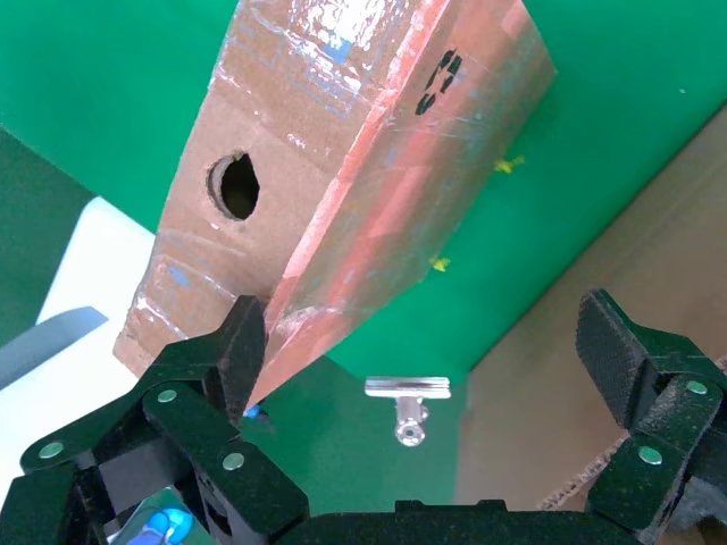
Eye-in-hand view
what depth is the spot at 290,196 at 0.142 metres
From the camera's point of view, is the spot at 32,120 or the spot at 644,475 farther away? the spot at 32,120
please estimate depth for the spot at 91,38 0.402 metres
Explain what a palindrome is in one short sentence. A palindrome is a word or phrase that reads the same forwards and backwards.
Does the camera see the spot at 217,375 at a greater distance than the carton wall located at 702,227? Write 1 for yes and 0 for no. 0
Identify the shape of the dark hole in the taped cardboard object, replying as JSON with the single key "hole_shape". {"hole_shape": "oval"}
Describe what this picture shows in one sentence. A black two-fingered gripper is open over a green surface, with a taped cardboard box that has a hole in it, a silver metal clip, and more cardboard on the right.
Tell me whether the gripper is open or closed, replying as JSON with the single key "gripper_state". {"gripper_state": "open"}
